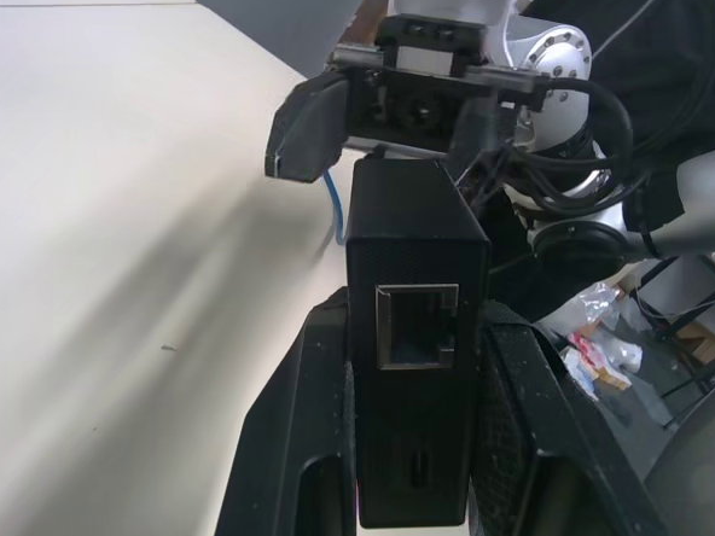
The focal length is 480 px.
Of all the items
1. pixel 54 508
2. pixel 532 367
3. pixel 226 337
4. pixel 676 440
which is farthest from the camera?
pixel 676 440

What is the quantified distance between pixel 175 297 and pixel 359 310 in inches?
7.04

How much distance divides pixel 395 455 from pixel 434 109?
131mm

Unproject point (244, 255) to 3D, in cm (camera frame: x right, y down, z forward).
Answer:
(-6.5, -0.7, 27.7)

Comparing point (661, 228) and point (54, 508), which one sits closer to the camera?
point (54, 508)

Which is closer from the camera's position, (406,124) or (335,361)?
(335,361)

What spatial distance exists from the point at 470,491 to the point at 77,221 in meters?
0.215

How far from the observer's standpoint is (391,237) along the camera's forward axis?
69 millimetres

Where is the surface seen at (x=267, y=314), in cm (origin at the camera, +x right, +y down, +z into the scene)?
(-4.7, 2.5, 25.2)

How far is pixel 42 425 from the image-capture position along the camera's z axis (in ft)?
0.518

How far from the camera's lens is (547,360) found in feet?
0.243

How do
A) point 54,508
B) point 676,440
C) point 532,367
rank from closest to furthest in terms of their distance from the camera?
point 532,367 → point 54,508 → point 676,440

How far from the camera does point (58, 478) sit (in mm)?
150

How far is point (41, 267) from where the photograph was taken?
0.200 m

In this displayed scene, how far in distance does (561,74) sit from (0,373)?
0.292 metres

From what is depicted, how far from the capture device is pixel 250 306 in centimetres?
25.0

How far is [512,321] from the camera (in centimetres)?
8.1

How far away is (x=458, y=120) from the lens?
6.28 inches

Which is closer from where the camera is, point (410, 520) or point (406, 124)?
point (410, 520)

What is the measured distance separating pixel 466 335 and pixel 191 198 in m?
0.253

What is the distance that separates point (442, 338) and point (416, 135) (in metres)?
0.123

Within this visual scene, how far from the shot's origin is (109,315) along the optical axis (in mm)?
201

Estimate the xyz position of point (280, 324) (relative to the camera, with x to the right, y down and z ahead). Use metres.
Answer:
(-0.040, 0.030, 0.252)
